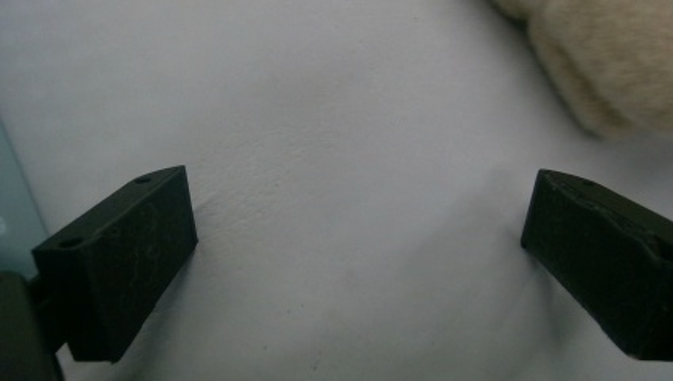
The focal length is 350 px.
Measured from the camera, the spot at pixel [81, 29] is 12.7 cm away.
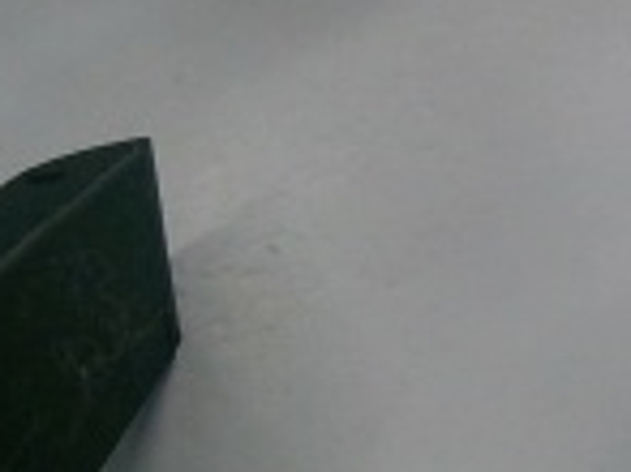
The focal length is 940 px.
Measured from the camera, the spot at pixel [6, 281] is 7.2 cm away.
